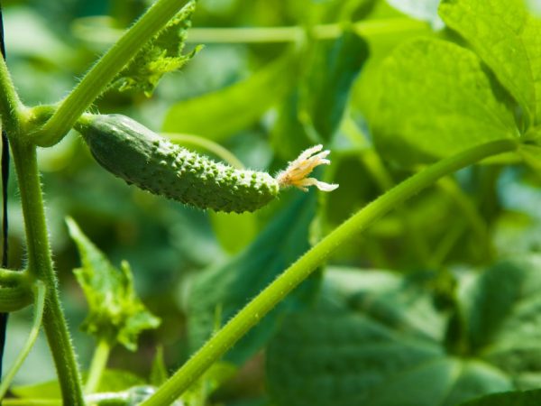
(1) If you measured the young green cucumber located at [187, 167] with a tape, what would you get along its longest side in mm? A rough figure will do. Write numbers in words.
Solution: eighty millimetres
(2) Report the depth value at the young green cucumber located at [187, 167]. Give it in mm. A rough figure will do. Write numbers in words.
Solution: three hundred eighty-two millimetres
